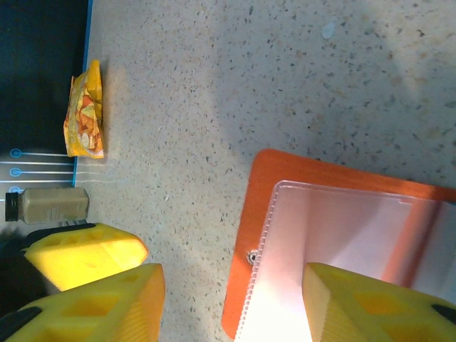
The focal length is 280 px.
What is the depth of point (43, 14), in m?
0.462
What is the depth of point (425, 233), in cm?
10.7
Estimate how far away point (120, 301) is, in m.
0.067
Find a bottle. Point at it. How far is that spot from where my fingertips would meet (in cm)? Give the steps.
Where the fingertips would meet: pixel (233, 277), depth ≈ 9.3 cm
Bottle: pixel (46, 205), depth ≈ 41.0 cm
Ahead = object depth - fingertip depth = 41.0 - 9.3 = 31.7 cm
Right of the fingertips ≈ -27.2 cm
Down from the fingertips ≈ 1.2 cm
Straight-line distance = √(ahead² + right² + down²) = √(31.7² + (-27.2)² + 1.2²) = 41.8 cm
